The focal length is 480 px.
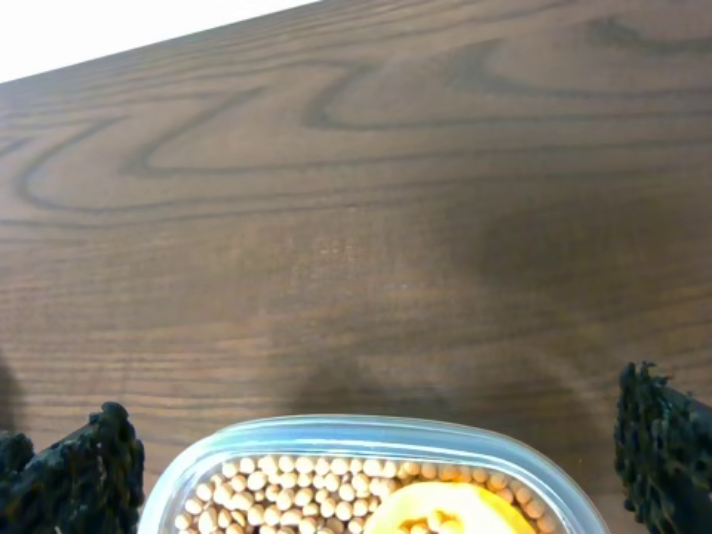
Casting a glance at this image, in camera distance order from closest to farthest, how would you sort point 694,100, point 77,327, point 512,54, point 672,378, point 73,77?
point 672,378, point 694,100, point 512,54, point 77,327, point 73,77

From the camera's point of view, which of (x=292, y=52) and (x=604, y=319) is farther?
(x=292, y=52)

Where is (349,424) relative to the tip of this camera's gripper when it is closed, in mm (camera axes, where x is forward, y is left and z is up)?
(75, 3, -21)

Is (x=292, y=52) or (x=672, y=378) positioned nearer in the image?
(x=672, y=378)

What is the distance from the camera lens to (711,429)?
0.07 meters

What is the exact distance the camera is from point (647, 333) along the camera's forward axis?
0.21 m

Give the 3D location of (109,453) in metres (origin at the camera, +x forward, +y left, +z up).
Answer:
(0.085, 0.044, -0.033)

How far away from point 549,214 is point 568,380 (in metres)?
0.08

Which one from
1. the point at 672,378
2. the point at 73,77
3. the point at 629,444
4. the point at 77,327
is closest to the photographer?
the point at 629,444

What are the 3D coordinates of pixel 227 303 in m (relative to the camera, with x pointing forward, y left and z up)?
(0.279, 0.074, -0.021)

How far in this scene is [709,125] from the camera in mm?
230

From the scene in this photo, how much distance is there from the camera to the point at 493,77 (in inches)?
10.75

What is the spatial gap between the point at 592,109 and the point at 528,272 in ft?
0.31

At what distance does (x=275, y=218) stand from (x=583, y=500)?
0.21m

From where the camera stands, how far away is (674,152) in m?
0.23

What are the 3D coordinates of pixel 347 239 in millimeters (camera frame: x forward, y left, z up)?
(269, 4, 15)

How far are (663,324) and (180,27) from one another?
365 mm

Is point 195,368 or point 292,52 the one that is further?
point 292,52

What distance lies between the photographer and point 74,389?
0.29m

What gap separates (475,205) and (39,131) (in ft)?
1.12

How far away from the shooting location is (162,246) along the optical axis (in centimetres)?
30.6

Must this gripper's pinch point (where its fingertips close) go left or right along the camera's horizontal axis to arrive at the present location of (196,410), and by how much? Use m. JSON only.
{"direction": "left", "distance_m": 0.088}

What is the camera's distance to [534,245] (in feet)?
0.78

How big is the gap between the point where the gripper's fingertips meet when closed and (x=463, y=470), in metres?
0.08

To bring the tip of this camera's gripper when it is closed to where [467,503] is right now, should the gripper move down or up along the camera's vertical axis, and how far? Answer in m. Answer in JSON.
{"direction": "down", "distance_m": 0.045}

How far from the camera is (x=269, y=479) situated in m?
0.19

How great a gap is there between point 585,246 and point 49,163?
0.37 m
